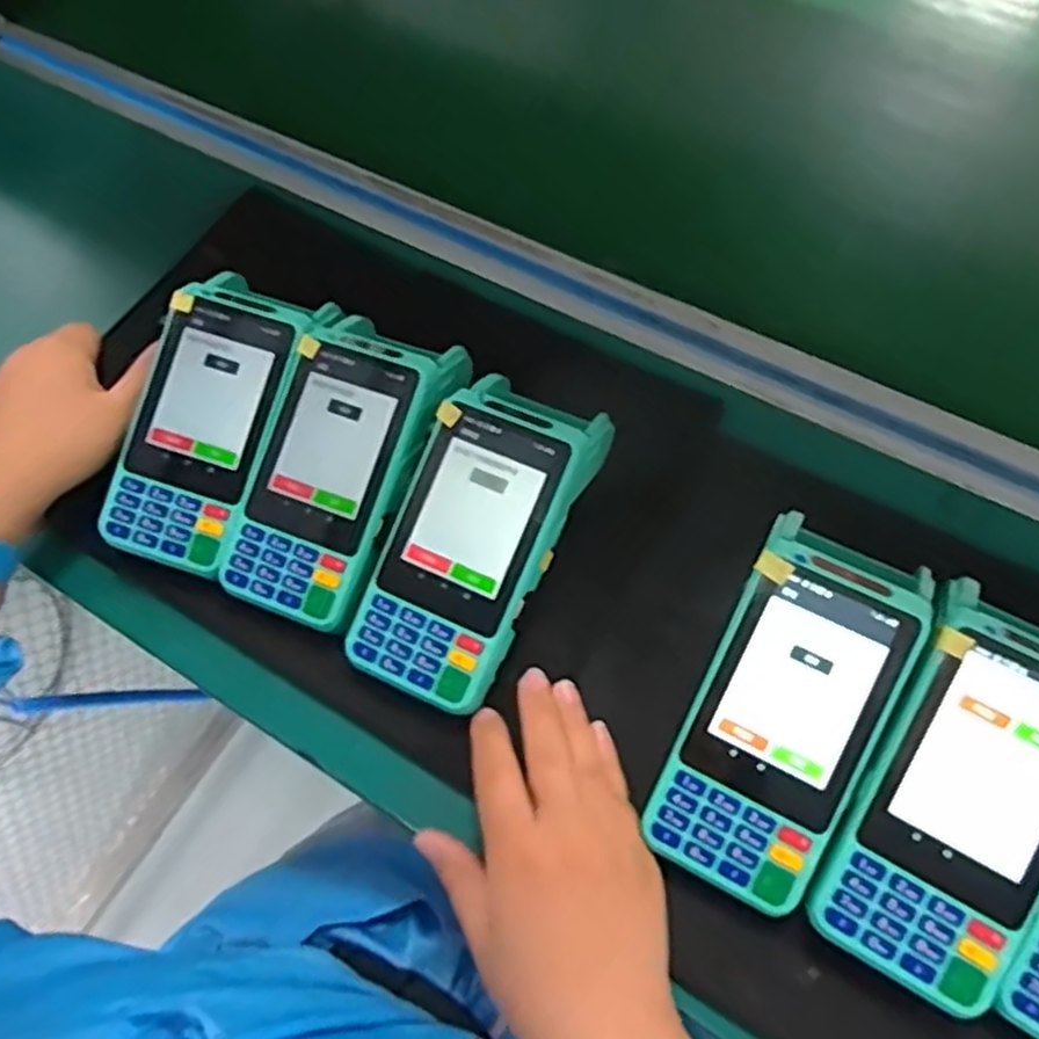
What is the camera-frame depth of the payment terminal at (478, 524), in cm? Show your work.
Edges: (537, 401), (407, 694)
Real size parallel to the image plane ≈ 15.8 cm
Apparent size = √((537 - 407)² + (694 - 401)²) = 321 px
Focal length ≈ 820 px
Distance from the camera = focal length × real size / apparent size = 820 × 15.8 / 321 = 40.4 cm
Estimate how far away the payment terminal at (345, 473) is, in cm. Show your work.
Edges: (399, 341), (293, 621)
Real size parallel to the image plane ≈ 15.8 cm
Apparent size = √((399 - 293)² + (621 - 341)²) = 299 px
Distance from the camera = focal length × real size / apparent size = 820 × 15.8 / 299 = 43.3 cm
